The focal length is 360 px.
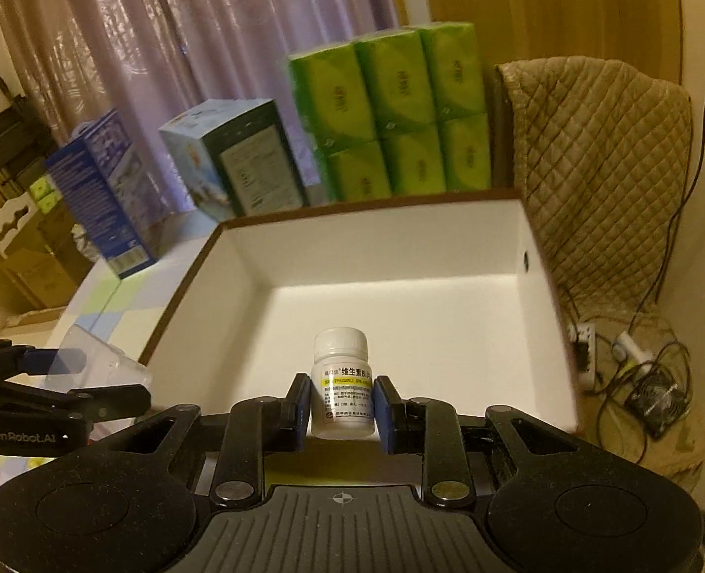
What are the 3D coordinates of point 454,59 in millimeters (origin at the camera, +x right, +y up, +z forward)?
(135, 296, 402)

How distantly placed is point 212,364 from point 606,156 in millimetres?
691

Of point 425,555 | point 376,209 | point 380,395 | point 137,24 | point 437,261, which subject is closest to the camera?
point 425,555

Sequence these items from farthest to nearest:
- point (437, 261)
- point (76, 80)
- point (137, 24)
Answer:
point (76, 80), point (137, 24), point (437, 261)

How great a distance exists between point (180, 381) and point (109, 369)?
151mm

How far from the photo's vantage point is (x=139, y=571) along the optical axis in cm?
3.3

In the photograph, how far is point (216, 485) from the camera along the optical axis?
0.057 meters

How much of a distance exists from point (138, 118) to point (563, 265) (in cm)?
172.9

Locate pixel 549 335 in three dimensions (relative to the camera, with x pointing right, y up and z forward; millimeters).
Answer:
(155, -38, 261)

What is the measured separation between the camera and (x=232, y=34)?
113.5 centimetres

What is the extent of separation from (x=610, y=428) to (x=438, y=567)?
2.300 ft

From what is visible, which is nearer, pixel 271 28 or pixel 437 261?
pixel 437 261

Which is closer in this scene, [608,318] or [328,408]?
[328,408]

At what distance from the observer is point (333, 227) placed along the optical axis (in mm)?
403

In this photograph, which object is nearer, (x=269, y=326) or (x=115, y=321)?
(x=269, y=326)

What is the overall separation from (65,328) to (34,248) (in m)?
0.724

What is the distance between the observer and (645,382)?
1.726ft

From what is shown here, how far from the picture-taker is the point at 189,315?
1.184 feet

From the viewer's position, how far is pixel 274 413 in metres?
0.098

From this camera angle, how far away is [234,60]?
3.990 ft

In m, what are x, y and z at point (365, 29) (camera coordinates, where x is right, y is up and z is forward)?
(0.052, 0.917, 1.088)

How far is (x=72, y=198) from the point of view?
1.595 feet

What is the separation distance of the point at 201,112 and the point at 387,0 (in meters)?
0.908
